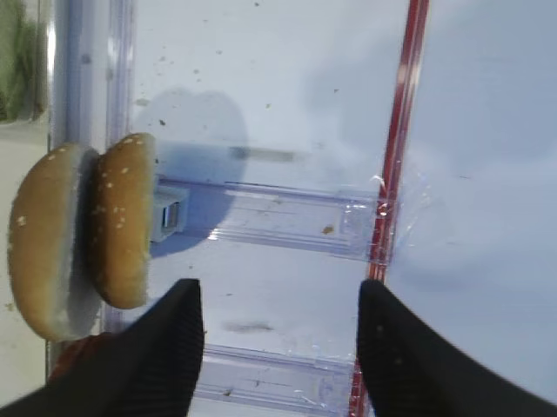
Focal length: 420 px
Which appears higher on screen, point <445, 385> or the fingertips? The fingertips are higher in the picture.
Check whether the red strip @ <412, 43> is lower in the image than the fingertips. No.
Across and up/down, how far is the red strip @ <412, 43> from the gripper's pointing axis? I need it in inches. Shift 2.9 in to the right and 2.6 in up.
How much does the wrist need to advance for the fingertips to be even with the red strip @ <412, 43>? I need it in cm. Looks like 14.9 cm.
